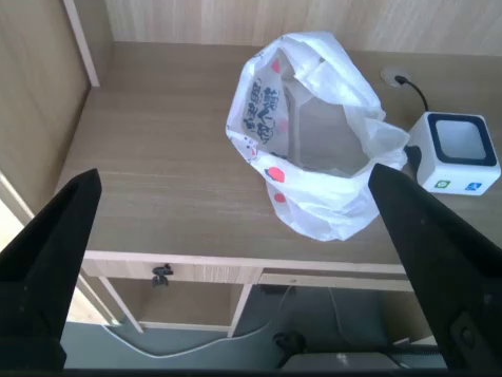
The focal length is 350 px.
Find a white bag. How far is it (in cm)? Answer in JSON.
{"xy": [310, 134], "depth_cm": 58.8}
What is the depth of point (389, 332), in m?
1.079
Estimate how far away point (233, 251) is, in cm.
47.2
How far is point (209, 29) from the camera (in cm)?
69.3
